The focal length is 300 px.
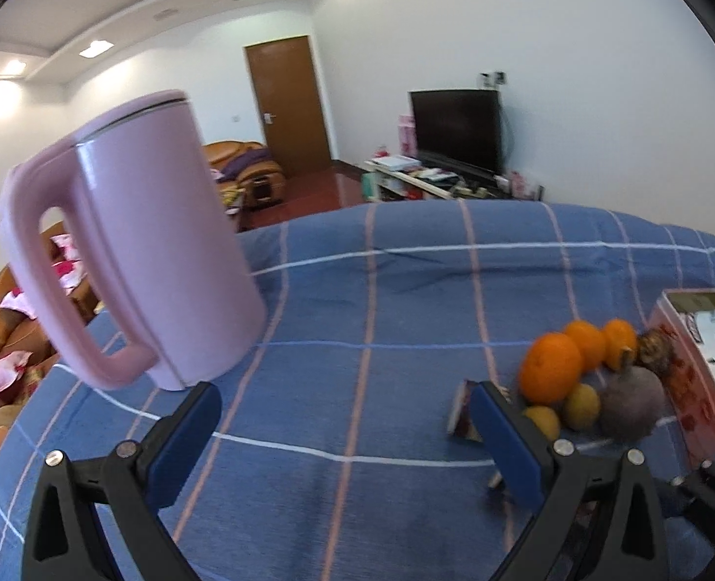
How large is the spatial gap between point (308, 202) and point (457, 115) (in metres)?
1.888

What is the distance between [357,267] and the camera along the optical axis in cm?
26.1

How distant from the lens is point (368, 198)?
2.486m

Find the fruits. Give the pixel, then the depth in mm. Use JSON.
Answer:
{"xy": [552, 366], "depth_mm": 135}

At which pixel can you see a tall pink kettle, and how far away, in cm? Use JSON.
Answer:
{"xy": [155, 277], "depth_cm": 16.2}

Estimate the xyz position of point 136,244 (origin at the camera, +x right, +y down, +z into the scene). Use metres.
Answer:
(-0.135, -0.029, 0.146)

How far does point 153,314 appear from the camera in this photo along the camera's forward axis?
0.169 meters

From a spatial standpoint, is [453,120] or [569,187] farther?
[453,120]

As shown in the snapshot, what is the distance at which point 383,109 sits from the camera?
2.339 m

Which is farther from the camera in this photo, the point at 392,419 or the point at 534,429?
the point at 392,419

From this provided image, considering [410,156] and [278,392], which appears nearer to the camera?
[278,392]

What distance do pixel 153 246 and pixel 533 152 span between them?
1.552 meters

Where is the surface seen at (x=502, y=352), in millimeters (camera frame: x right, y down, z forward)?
(103, 43, 194)

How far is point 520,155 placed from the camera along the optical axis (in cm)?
125.4

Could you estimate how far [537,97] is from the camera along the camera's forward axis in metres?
0.991

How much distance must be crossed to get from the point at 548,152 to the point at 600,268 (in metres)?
1.268

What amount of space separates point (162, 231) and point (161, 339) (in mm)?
77

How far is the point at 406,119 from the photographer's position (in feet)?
6.330

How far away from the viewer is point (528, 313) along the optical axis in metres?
0.212
